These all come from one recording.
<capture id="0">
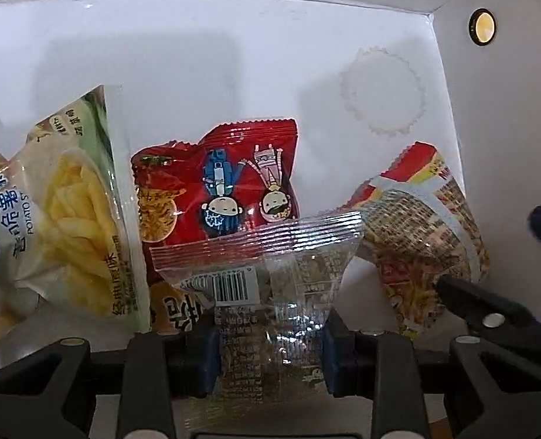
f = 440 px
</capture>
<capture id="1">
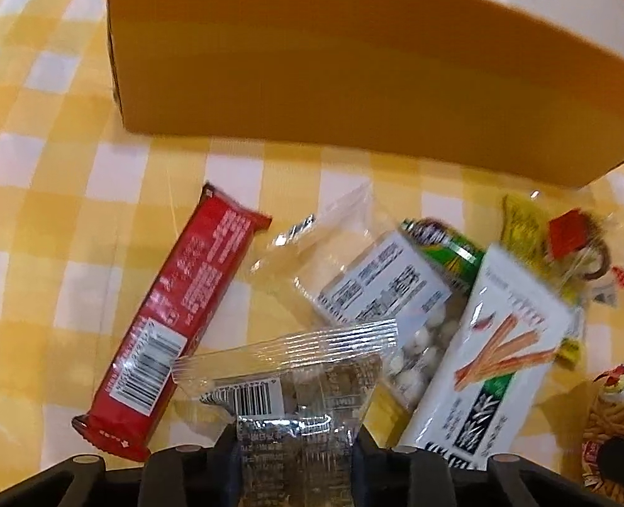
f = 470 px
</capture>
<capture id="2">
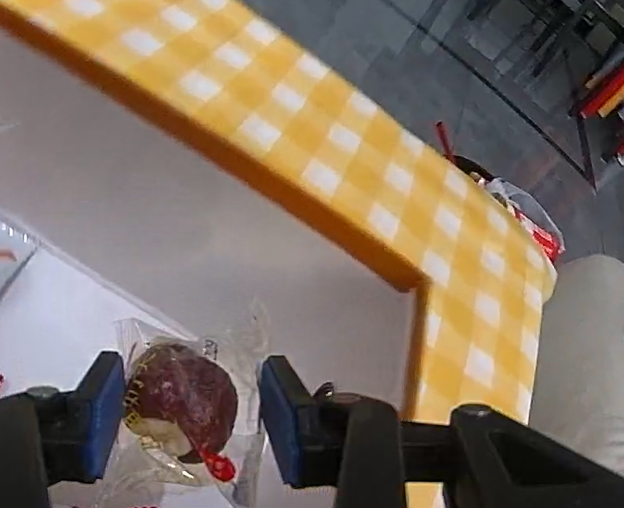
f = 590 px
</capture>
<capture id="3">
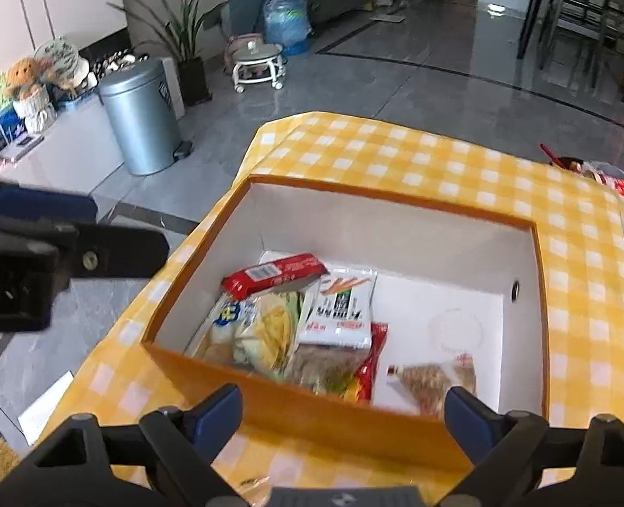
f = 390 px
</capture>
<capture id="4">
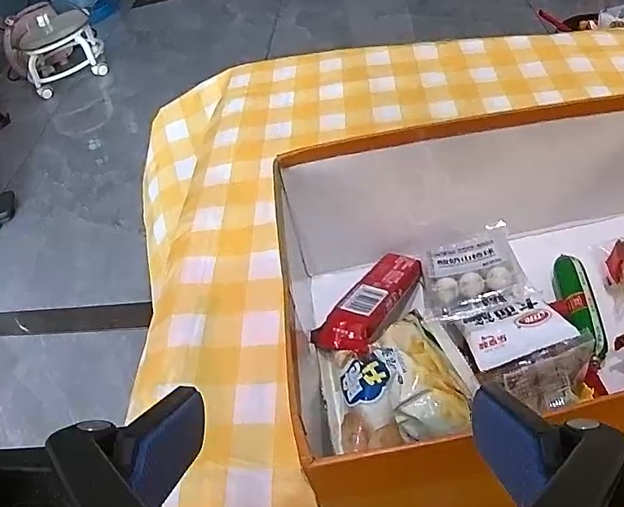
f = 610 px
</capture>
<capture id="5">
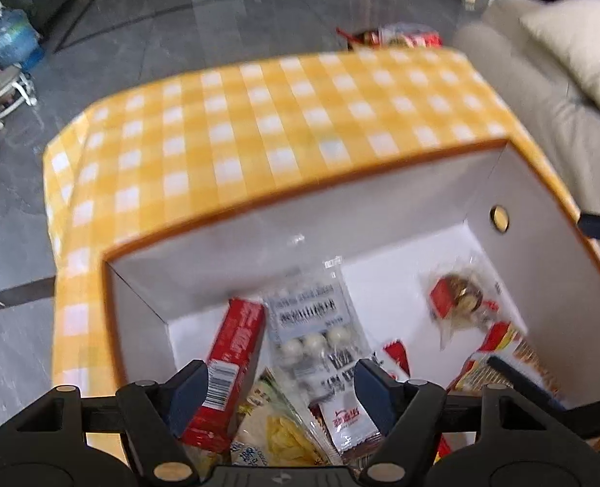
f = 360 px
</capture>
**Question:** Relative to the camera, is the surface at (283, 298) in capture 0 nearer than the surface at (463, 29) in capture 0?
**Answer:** Yes

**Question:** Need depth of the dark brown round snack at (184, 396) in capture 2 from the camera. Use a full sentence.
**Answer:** From where the picture was taken, the dark brown round snack at (184, 396) in capture 2 is about 132 millimeters away.

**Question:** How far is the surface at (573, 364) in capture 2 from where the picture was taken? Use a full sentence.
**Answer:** The picture puts the surface at (573, 364) in capture 2 at a depth of 650 millimeters.

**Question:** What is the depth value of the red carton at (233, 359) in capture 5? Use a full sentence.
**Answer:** The estimated depth of the red carton at (233, 359) in capture 5 from the camera is 220 millimeters.

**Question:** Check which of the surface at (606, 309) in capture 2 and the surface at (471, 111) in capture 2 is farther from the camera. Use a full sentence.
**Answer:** Between the surface at (471, 111) in capture 2 and the surface at (606, 309) in capture 2, the one that lies farther from the camera is the surface at (471, 111) in capture 2.

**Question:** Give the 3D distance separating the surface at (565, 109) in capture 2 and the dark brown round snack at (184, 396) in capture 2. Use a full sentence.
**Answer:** A straight line from the surface at (565, 109) in capture 2 to the dark brown round snack at (184, 396) in capture 2 would be 2712 millimeters long.

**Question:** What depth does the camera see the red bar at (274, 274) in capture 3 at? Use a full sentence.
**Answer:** The z-distance from the camera to the red bar at (274, 274) in capture 3 is 392 millimeters.

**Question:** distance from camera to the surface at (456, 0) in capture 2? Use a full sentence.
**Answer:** Relative to the camera, the surface at (456, 0) in capture 2 sits at a depth of 2562 millimeters.

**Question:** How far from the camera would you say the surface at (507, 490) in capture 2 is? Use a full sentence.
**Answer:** Seen from the camera, the surface at (507, 490) in capture 2 lies at a depth of 71 millimeters.

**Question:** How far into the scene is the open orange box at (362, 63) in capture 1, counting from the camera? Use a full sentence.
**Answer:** The z-distance from the camera to the open orange box at (362, 63) in capture 1 is 186 millimeters.

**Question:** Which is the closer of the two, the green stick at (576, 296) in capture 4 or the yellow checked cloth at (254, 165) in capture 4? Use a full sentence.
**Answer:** Of the green stick at (576, 296) in capture 4 and the yellow checked cloth at (254, 165) in capture 4, the one in front from the camera's view is the green stick.

